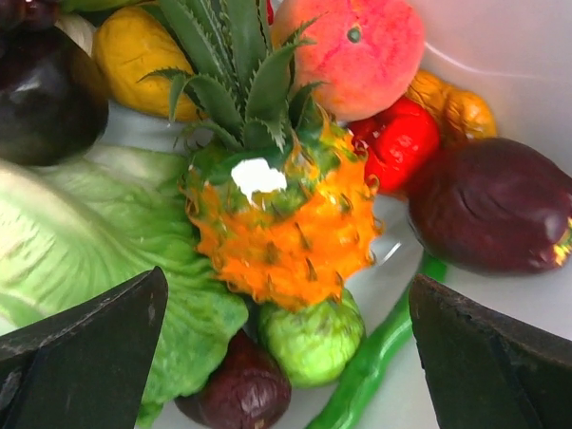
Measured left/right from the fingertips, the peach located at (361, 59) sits 3.6 centimetres right.
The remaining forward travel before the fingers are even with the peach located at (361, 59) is 11.1 centimetres.
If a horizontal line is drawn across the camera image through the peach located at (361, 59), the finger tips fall below it.
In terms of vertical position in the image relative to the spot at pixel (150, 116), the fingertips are further down.
